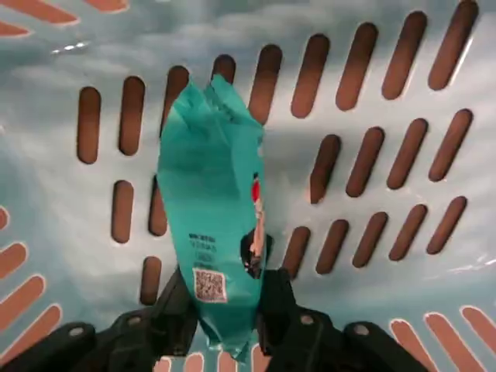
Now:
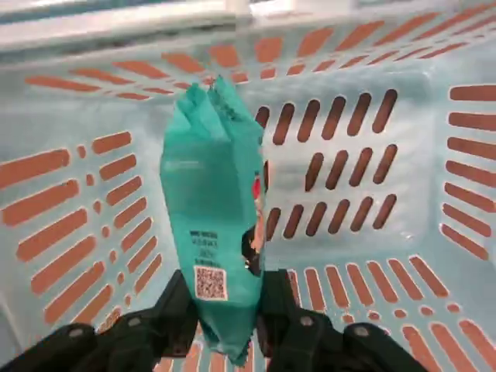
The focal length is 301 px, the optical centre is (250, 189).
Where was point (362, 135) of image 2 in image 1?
[409, 96]
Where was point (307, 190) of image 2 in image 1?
[314, 201]
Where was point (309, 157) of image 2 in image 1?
[315, 145]
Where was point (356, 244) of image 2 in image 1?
[400, 279]
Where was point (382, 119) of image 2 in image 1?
[446, 65]
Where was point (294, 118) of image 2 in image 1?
[284, 73]
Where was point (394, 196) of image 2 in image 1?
[464, 200]
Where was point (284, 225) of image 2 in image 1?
[280, 257]
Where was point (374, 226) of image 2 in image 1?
[429, 250]
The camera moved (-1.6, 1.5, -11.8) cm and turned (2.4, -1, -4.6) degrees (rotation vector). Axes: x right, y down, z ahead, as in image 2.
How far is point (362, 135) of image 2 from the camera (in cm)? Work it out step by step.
Same point in image 1: (409, 96)
Lens distortion: small
With the camera's turn undone = (409, 96) rotated by (-2.4, 1, 4.6) degrees = (420, 122)
Parallax in x = 420 − 362 = 58 px
Pixels from centre = 420 − 250 = 170 px
Depth = (focal length × move right − pixels from centre × move ahead) / parallax = (301 × (-1.6) − 170 × (-11.8)) / 58 = (-481.6 − (-2006)) / 58 = 1524.4 / 58 = 26.3 cm
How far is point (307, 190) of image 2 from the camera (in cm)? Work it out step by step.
Same point in image 1: (314, 201)
Lens distortion: small
With the camera's turn undone = (314, 201) rotated by (-2.4, 1, 4.6) degrees = (318, 219)
Parallax in y = 219 − 190 = 29 px
Pixels from centre = 219 − 189 = 30 px
Depth = (focal length × move down − pixels from centre × move ahead) / parallax = (301 × 1.5 − 30 × (-11.8)) / 29 = (451.5 − (-354)) / 29 = 805.5 / 29 = 27.8 cm
